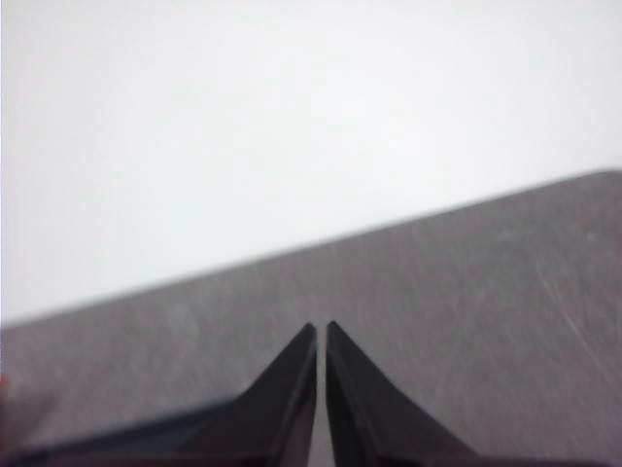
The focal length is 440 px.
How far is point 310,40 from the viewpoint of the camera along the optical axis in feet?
2.154

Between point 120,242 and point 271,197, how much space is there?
0.268m

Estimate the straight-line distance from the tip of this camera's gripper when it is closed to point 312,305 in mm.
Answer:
460

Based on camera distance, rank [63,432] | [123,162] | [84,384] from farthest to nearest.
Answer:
[123,162] → [84,384] → [63,432]

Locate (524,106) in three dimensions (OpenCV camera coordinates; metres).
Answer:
(0.330, -0.202, 0.707)

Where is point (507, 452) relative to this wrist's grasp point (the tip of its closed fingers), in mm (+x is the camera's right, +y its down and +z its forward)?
(135, 129, 193)

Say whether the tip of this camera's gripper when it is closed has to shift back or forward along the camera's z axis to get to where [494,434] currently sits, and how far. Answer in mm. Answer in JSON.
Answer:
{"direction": "forward", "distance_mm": 210}

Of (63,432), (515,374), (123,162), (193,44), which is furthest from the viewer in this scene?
(123,162)

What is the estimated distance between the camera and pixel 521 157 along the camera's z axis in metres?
0.735

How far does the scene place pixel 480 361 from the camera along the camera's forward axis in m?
0.409

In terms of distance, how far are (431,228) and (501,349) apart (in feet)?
1.068

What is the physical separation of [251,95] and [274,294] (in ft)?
1.004

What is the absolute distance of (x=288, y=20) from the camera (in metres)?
0.646

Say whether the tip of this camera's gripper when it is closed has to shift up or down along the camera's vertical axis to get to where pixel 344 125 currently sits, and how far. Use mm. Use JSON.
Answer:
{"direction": "up", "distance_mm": 201}

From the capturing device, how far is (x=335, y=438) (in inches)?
4.12

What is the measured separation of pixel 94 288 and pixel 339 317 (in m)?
0.479

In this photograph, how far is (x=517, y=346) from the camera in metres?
0.414

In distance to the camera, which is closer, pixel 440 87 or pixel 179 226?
pixel 440 87

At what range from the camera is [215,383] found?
47.5cm

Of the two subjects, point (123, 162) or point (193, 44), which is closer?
point (193, 44)

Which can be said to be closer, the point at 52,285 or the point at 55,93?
the point at 55,93

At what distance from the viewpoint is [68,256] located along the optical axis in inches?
29.41

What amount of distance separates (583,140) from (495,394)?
1.804 ft

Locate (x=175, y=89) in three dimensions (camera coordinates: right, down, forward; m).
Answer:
(-0.217, -0.217, 0.667)

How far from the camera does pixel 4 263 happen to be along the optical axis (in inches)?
29.19

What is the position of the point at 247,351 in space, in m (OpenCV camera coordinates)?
(-0.084, 0.141, 0.516)

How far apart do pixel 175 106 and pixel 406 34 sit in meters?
0.367
